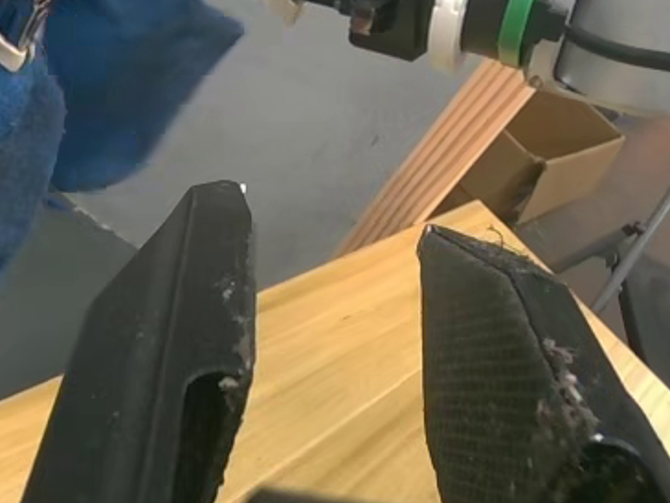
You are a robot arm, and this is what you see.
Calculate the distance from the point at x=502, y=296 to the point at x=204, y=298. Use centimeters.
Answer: 3.1 centimeters
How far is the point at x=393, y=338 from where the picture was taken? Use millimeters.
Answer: 544 millimeters
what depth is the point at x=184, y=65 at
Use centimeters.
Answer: 28.8 centimeters
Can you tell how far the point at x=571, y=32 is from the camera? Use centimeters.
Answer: 25.1 centimeters
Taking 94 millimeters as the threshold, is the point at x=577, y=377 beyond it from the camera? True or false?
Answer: false
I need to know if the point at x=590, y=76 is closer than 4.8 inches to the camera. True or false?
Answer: false
